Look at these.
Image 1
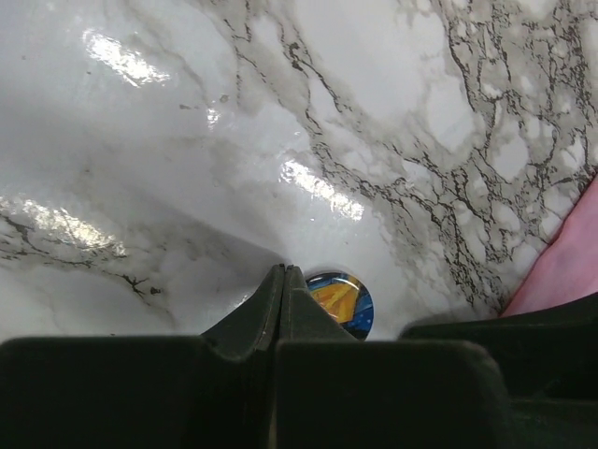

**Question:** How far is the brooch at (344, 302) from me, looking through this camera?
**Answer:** approximately 16.4 centimetres

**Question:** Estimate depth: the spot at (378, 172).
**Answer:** approximately 15.6 centimetres

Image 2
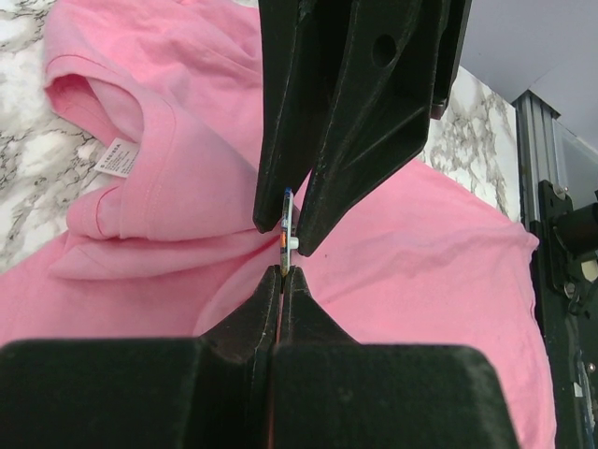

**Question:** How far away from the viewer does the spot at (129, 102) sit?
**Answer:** approximately 26.0 centimetres

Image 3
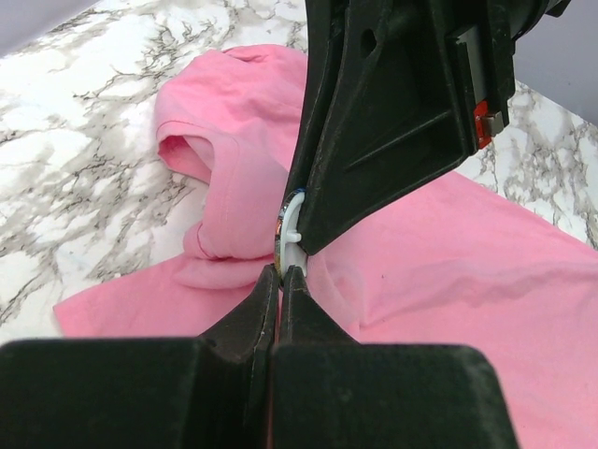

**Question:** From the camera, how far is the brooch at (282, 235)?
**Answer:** approximately 14.5 centimetres

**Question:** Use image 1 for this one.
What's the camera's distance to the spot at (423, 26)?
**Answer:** approximately 14.5 centimetres

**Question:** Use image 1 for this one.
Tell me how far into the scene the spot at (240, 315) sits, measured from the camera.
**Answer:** approximately 9.4 centimetres

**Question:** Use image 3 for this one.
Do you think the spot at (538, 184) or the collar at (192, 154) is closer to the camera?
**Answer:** the collar at (192, 154)

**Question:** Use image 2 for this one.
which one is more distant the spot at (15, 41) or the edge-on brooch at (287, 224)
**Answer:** the spot at (15, 41)

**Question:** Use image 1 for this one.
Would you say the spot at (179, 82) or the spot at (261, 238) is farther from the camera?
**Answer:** the spot at (261, 238)

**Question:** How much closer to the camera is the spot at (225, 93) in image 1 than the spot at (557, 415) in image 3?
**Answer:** 20.5 centimetres

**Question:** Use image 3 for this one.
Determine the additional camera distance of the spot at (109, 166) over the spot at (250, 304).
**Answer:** approximately 22.6 centimetres

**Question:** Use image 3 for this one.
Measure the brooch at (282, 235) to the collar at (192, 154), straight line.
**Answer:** approximately 23.8 centimetres

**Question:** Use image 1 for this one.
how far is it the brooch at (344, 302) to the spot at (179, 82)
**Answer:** approximately 10.9 centimetres

